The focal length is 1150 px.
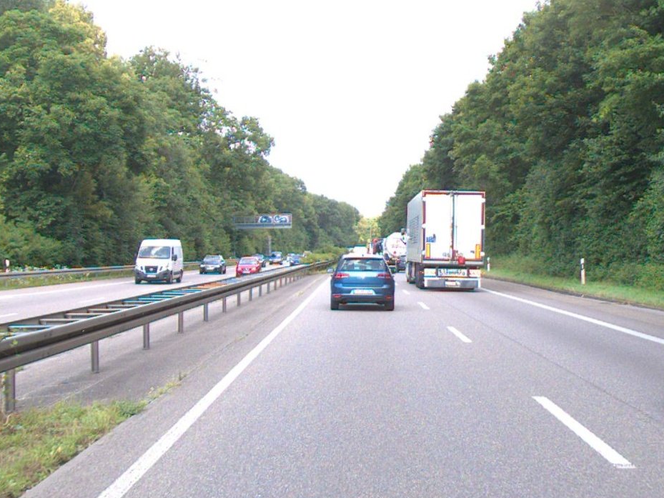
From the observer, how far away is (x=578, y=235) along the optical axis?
5632 cm

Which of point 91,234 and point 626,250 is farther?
point 91,234

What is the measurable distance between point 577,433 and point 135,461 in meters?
3.75

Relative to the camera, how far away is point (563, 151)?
193 feet

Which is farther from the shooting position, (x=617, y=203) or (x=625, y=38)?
(x=617, y=203)

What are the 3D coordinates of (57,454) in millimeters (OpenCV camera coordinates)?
(-1983, 1413, 8446)

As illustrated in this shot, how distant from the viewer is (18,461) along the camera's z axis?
7940mm

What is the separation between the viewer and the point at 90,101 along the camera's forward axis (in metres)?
70.4

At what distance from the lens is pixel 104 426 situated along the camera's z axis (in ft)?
32.5

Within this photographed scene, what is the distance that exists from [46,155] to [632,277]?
37788mm

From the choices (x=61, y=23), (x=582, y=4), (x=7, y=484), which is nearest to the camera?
(x=7, y=484)

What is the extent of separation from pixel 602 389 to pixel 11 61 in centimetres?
6559

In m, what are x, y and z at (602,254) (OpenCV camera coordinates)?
(12.80, 0.25, 54.20)

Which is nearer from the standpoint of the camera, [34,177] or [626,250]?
[626,250]

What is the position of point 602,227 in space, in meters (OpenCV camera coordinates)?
(12.81, -0.98, 54.14)

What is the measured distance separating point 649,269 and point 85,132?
1514 inches

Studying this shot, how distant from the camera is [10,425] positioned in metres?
10.1

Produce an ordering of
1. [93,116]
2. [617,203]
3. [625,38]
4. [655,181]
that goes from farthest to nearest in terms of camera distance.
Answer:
[93,116] → [617,203] → [625,38] → [655,181]

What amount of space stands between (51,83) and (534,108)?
99.1ft

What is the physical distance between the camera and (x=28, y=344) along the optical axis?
38.9 ft

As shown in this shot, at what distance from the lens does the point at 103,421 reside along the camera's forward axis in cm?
999

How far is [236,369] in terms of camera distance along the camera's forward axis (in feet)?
48.8

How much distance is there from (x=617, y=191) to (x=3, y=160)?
38.2 metres
